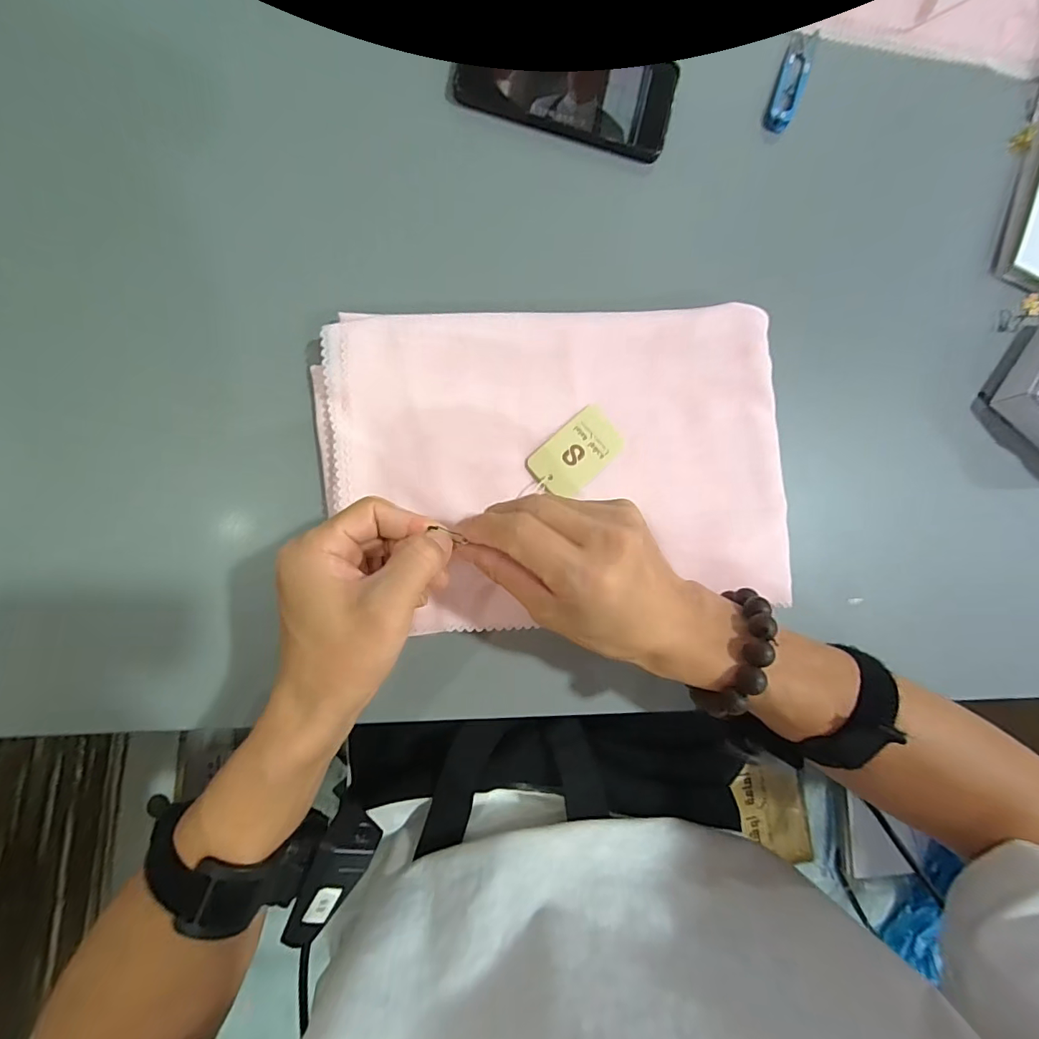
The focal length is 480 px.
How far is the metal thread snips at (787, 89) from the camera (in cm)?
40.1
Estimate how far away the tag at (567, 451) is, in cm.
33.8
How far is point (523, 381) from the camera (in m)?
0.318
